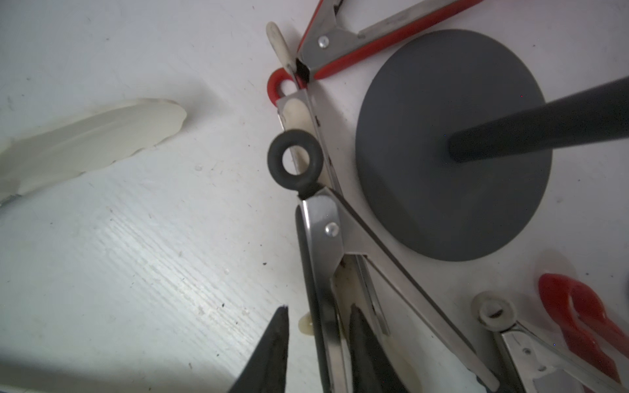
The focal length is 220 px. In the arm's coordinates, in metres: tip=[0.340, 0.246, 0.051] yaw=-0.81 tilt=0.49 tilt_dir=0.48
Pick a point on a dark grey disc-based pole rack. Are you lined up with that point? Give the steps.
Dark grey disc-based pole rack: pixel (408, 153)
Where the gripper would land: (318, 321)
Gap right in the picture ≈ 0.062 m
Gap up in the picture ≈ 0.076 m
Picture right, in the arm's axes = (cos(yaw), sin(yaw)) = (cos(-0.81), sin(-0.81)) = (0.689, -0.724)
Picture up, in the arm's axes = (-sin(yaw), cos(yaw)) = (0.724, 0.689)
Move = gap right × picture right + gap up × picture up = 0.062 × (0.689, -0.724) + 0.076 × (0.724, 0.689) = (0.098, 0.007) m
Goal = tip + move = (0.340, 0.246) + (0.098, 0.007) = (0.438, 0.253) m
Distance to move = √(0.098² + 0.007²) = 0.098 m
Lined up (within 0.02 m)? 0.098 ≥ 0.02, so no
